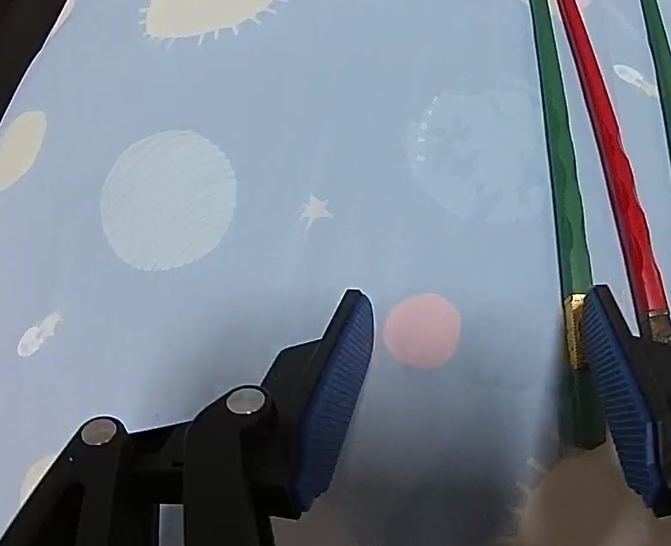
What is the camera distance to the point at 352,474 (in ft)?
0.402

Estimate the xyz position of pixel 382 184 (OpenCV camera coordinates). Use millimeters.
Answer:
(13, -25, 148)

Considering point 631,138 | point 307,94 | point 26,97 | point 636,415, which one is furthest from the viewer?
point 26,97

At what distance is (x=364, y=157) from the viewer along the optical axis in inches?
5.99

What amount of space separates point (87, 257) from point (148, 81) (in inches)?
2.68

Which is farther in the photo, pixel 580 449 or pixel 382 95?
pixel 382 95

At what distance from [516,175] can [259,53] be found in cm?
9.9

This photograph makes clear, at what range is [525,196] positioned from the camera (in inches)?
5.50

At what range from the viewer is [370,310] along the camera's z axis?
0.129 m

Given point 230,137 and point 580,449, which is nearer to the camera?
point 580,449

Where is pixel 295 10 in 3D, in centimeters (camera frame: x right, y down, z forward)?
(-1.9, -9.5, 17.8)

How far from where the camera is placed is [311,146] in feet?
0.513

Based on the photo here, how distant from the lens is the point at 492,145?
0.482 ft

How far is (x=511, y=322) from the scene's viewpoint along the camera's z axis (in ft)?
0.422

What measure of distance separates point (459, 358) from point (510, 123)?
7.4 centimetres

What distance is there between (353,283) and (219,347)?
4.0 cm

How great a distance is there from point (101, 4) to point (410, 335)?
196 millimetres

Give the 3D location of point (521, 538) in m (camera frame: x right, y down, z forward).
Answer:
(0.039, 0.066, 0.110)

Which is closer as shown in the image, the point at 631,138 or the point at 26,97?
the point at 631,138

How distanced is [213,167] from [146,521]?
4.30 inches

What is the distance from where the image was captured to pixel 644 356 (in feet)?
0.273

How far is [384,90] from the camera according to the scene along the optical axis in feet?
0.525

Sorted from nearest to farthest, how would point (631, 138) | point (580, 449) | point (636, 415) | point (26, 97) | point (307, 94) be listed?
1. point (636, 415)
2. point (580, 449)
3. point (631, 138)
4. point (307, 94)
5. point (26, 97)
